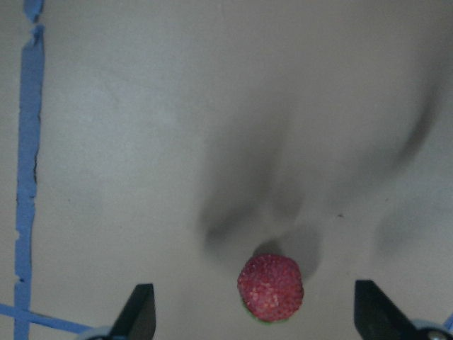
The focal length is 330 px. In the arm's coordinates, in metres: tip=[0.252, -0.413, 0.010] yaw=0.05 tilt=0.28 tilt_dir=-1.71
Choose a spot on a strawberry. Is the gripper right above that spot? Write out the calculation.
Strawberry: pixel (270, 280)
Where the gripper would land: (252, 289)
Gap right in the picture: about 0.008 m
Gap up in the picture: about 0.012 m
Picture right, in the arm's axes = (cos(yaw), sin(yaw)) = (cos(0.05), sin(0.05)) = (0.999, 0.050)
Picture up, in the arm's axes = (-sin(yaw), cos(yaw)) = (-0.050, 0.999)
Move = gap right * picture right + gap up * picture up = 0.008 * (0.999, 0.050) + 0.012 * (-0.050, 0.999) = (0.007, 0.012) m
New position = tip + move = (0.252, -0.413) + (0.007, 0.012) = (0.259, -0.401) m
Length of the move = sqrt(0.007^2 + 0.012^2) = 0.014 m
Lined up (within 0.02 m)? 0.014 < 0.02, so yes
